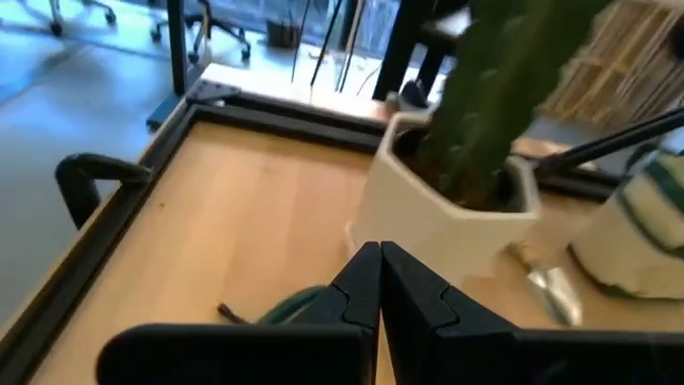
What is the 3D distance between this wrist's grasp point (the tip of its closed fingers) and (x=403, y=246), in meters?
0.171

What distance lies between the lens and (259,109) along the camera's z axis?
1.689ft

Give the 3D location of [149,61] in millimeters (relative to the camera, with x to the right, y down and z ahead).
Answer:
(-1295, -888, 2264)

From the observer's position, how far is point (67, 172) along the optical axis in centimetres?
32.4

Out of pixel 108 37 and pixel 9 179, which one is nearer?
pixel 9 179

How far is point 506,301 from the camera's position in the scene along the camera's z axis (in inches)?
14.47

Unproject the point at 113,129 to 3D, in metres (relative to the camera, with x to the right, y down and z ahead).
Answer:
(-1.150, -0.328, 1.704)

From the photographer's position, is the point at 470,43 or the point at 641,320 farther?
the point at 641,320

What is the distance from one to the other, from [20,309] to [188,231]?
13.0cm

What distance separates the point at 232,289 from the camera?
303 millimetres

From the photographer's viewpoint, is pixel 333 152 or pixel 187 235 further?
pixel 333 152

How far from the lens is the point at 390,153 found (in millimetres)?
269

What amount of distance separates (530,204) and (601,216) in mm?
223

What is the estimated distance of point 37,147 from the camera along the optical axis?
4.940ft

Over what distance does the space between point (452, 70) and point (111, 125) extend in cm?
195.9

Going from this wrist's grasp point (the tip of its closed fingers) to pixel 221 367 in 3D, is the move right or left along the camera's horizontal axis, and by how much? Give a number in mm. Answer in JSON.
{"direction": "left", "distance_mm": 23}

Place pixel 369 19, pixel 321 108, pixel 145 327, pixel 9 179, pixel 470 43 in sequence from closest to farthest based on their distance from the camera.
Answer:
pixel 145 327 < pixel 470 43 < pixel 321 108 < pixel 9 179 < pixel 369 19

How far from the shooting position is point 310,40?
2993 mm

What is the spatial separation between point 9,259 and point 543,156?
154.5cm

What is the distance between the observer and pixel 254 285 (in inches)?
12.27

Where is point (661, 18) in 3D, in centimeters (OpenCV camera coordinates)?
(241.7, -135.6, 263.1)

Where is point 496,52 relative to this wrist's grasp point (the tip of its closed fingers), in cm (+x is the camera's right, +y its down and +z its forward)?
(8.0, -10.4, 9.6)

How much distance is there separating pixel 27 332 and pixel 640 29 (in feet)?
12.511

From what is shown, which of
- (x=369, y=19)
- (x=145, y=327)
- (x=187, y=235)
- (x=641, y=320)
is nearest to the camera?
(x=145, y=327)

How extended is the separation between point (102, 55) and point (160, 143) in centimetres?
238.7

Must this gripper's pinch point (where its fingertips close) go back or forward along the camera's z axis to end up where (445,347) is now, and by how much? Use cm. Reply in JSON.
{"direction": "back", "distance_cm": 5.7}

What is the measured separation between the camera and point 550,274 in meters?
0.395
